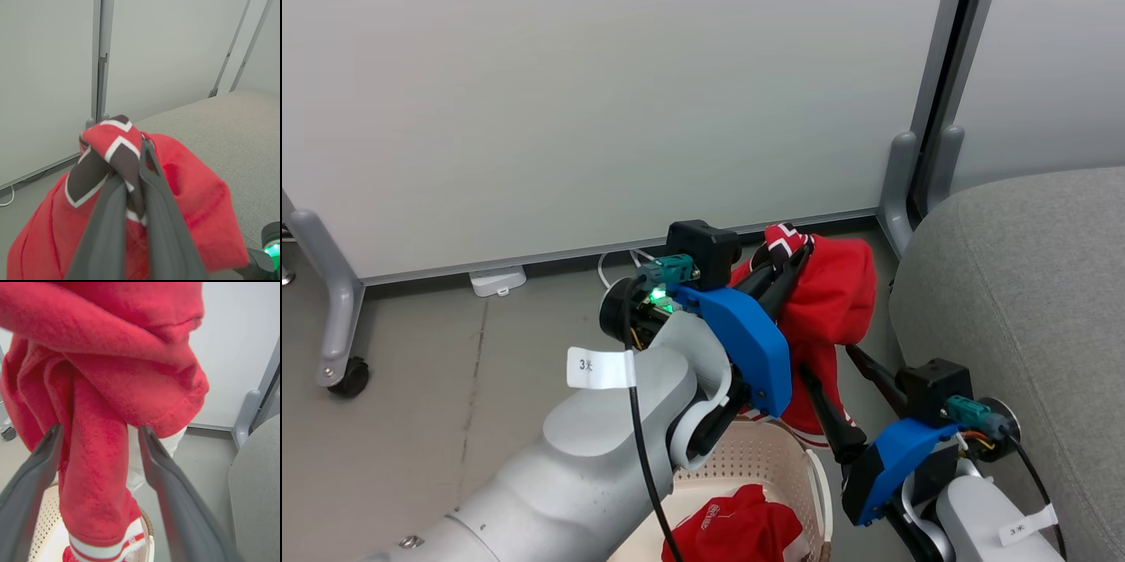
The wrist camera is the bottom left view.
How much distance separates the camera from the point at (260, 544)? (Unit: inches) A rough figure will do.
13
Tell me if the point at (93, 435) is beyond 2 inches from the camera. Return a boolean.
True
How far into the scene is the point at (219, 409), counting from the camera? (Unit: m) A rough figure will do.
0.75
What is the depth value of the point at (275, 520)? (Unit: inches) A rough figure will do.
13
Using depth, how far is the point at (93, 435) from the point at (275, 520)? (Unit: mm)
345
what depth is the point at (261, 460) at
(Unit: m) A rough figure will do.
0.41
